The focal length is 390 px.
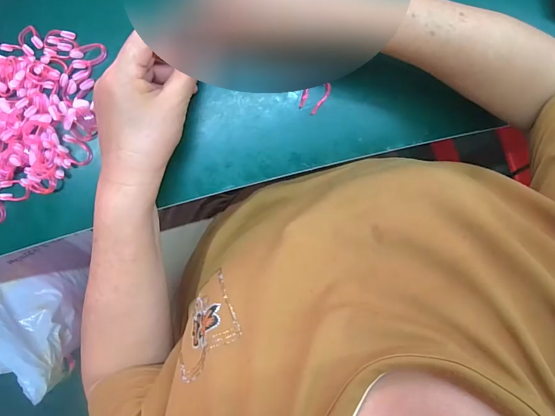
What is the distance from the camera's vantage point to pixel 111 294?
12.04 inches

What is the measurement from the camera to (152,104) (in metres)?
0.272

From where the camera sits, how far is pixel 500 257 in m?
0.187

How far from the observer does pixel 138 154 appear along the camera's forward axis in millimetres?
275

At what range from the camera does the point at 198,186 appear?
35.2 cm

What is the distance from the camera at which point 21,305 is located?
27.68 inches

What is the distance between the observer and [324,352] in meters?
0.204

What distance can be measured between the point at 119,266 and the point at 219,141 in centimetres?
14.2

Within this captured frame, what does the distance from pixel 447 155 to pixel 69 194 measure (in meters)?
0.950

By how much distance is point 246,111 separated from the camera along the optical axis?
0.347m

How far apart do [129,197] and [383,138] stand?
235mm

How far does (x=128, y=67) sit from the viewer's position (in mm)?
259

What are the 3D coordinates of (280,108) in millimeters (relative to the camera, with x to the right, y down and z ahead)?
(4, -91, 350)

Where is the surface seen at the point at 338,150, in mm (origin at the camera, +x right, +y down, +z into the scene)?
(57, -53, 358)

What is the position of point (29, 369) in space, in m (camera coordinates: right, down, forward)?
(-0.494, 0.325, 0.621)
